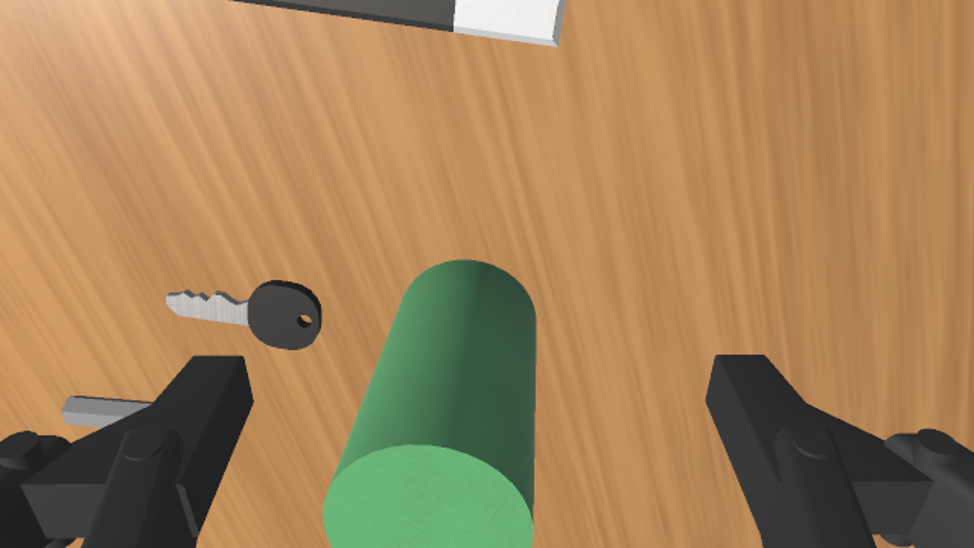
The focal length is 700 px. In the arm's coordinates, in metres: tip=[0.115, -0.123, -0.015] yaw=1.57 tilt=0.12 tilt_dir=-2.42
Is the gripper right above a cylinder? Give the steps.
Cylinder: at (445, 420)
Going straight down, the gripper lands at: (504, 210)
Offset right in the image: about -0.007 m
Offset up in the image: about -0.013 m
Image right, in the arm's axes = (cos(yaw), sin(yaw)) = (cos(1.57), sin(1.57)) = (0.001, 1.000)
Image up, in the arm's axes = (-sin(yaw), cos(yaw)) = (-1.000, 0.001)
Move = offset right * image right + offset up * image up = -0.007 * (0.001, 1.000) + (-0.013) * (-1.000, 0.001) = (0.013, -0.007) m
Goal = tip + move = (0.115, -0.123) + (0.013, -0.007) = (0.128, -0.130) m
Length of the move = sqrt(0.013^2 + (-0.007)^2) = 0.015 m
Lined up (within 0.02 m)? 0.015 < 0.02, so yes
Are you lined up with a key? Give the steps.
Key: at (259, 312)
Going straight down, the gripper lands at: (504, 210)
Offset right in the image: about -0.065 m
Offset up in the image: about -0.029 m
Image right, in the arm's axes = (cos(yaw), sin(yaw)) = (cos(1.57), sin(1.57)) = (0.001, 1.000)
Image up, in the arm's axes = (-sin(yaw), cos(yaw)) = (-1.000, 0.001)
Move = offset right * image right + offset up * image up = -0.065 * (0.001, 1.000) + (-0.029) * (-1.000, 0.001) = (0.029, -0.065) m
Goal = tip + move = (0.115, -0.123) + (0.029, -0.065) = (0.144, -0.188) m
Length of the move = sqrt(0.029^2 + (-0.065)^2) = 0.071 m
Lined up (within 0.02 m)? 0.071 >= 0.02, so no
